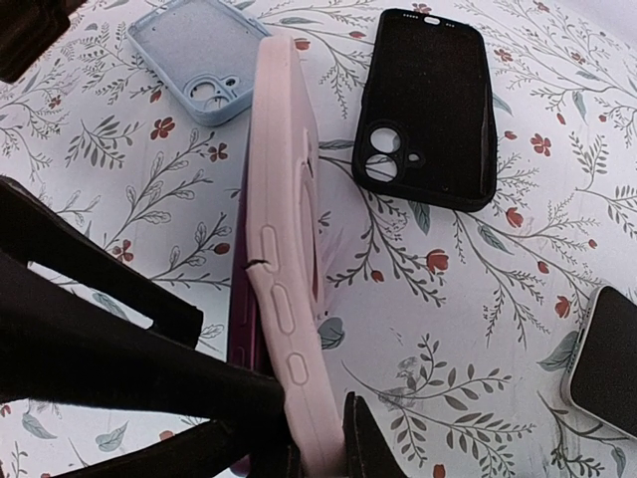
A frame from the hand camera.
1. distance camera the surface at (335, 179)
~171 mm
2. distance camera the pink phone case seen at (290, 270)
~78 mm
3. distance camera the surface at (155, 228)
~165 mm
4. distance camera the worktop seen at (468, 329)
~145 mm
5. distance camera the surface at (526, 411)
~130 mm
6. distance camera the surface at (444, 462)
~125 mm
